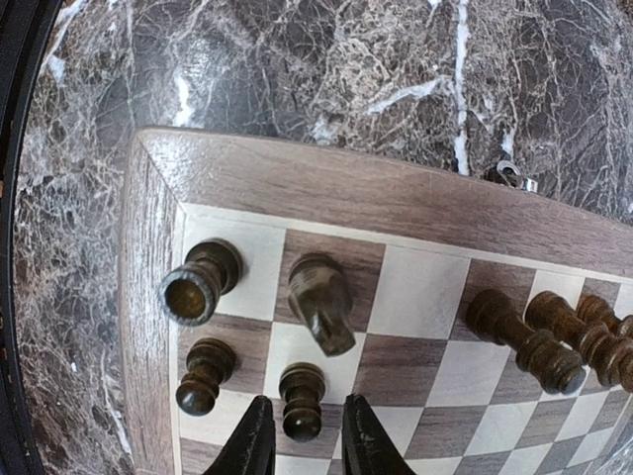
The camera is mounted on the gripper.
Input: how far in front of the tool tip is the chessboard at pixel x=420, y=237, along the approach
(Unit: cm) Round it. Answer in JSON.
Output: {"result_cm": 3}
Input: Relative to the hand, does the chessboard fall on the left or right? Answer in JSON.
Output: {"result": "right"}
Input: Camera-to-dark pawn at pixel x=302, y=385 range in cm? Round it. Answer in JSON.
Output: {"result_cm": 10}
